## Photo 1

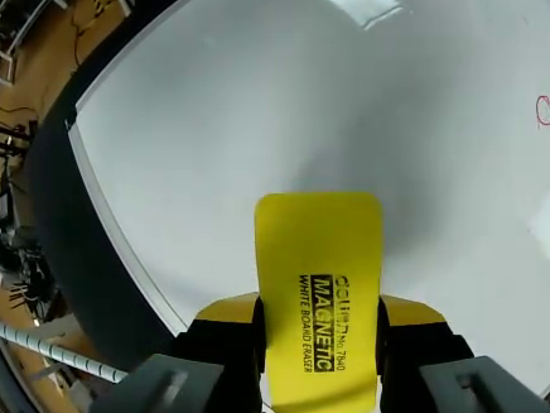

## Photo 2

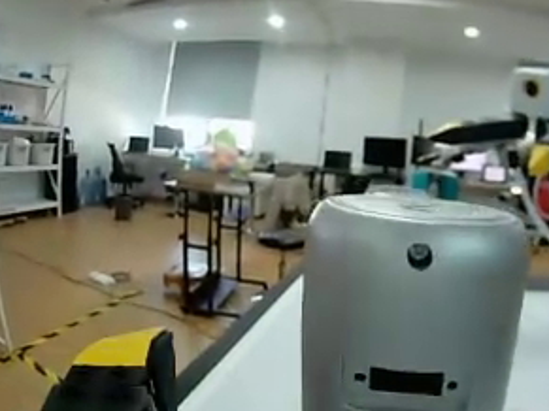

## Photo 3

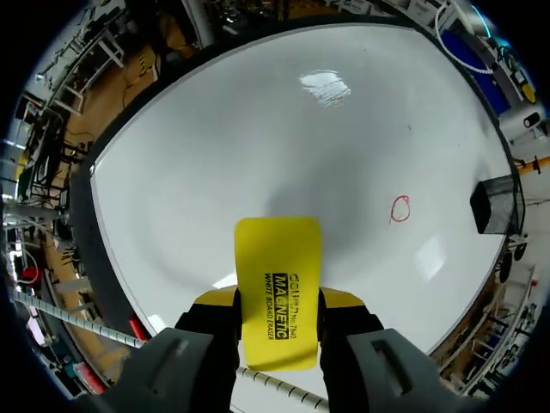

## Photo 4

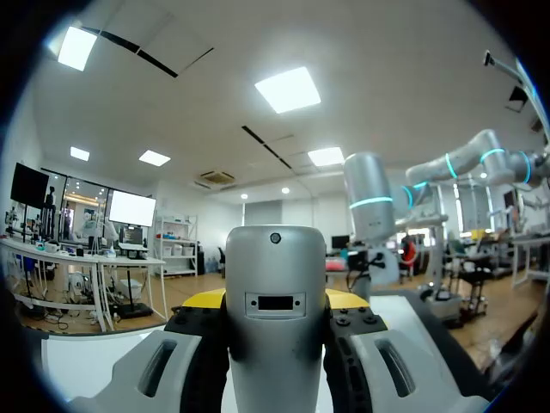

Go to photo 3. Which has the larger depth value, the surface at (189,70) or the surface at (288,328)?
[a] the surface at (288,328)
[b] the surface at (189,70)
[b]

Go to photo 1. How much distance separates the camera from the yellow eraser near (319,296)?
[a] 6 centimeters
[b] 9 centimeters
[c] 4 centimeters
[b]

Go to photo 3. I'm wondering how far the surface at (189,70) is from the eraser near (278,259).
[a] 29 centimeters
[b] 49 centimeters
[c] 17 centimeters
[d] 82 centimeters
[a]

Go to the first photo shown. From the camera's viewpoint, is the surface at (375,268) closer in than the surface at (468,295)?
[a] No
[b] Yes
[b]

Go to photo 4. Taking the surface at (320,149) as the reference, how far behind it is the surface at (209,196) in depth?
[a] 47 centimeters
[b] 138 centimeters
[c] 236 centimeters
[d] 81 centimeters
[c]

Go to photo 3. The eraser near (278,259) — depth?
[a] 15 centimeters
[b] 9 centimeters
[b]

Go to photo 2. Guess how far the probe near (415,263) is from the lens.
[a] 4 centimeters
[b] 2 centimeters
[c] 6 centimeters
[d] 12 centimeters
[c]

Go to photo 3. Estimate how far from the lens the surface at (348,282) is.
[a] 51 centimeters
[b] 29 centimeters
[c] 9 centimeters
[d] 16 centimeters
[d]

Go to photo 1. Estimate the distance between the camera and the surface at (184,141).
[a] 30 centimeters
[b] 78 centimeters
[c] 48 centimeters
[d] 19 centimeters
[d]

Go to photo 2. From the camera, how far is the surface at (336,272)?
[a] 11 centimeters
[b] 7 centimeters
[b]

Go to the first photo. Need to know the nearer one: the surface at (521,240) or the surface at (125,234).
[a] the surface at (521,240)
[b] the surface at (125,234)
[a]

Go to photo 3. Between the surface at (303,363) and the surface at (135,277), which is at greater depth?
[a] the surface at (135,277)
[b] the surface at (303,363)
[a]

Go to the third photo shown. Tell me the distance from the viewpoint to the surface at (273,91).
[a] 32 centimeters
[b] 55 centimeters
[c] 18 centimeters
[c]

